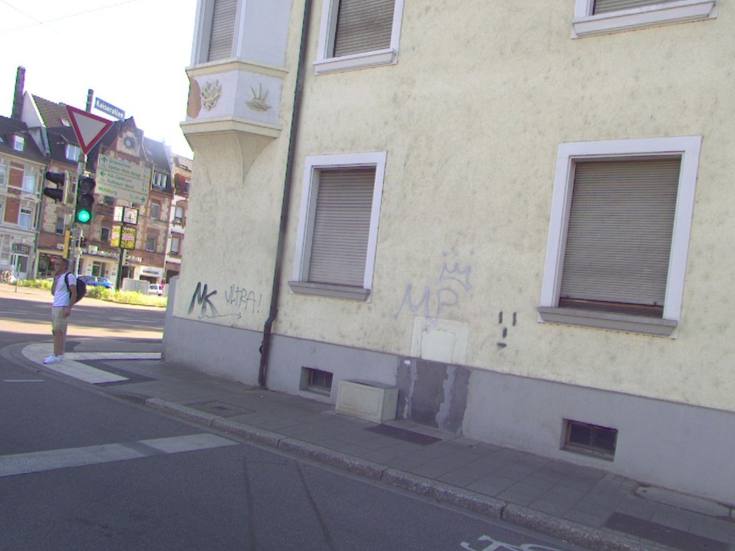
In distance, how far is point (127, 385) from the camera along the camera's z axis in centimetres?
850

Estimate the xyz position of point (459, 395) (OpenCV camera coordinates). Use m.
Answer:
(1.17, 1.47, 7.11)

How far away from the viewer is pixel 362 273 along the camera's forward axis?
850 cm

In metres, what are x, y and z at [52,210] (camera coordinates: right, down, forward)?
(-30.55, -5.96, 58.07)

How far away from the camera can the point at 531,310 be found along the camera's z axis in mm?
6796

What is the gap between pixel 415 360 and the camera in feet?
24.8

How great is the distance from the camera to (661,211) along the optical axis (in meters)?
6.26

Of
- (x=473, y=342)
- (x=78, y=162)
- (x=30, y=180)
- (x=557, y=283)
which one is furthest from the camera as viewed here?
(x=78, y=162)

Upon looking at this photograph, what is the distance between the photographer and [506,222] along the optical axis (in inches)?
278

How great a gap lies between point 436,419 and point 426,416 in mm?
148

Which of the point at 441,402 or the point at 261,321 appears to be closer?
the point at 441,402

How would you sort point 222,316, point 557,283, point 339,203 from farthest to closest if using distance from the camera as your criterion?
point 222,316, point 339,203, point 557,283

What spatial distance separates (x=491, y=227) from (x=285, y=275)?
3530 mm

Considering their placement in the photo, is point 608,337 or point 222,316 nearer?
point 608,337

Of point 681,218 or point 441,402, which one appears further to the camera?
point 441,402

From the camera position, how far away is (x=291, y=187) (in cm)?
923

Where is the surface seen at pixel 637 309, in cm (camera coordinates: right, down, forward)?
(306, 37, 626)

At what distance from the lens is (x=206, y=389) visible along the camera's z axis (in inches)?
340

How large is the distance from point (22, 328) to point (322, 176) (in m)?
10.2

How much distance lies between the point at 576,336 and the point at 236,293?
5715 mm

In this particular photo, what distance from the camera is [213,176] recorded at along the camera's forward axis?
10.3 meters

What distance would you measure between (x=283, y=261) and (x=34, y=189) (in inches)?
2242

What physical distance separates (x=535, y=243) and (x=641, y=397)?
2101 millimetres
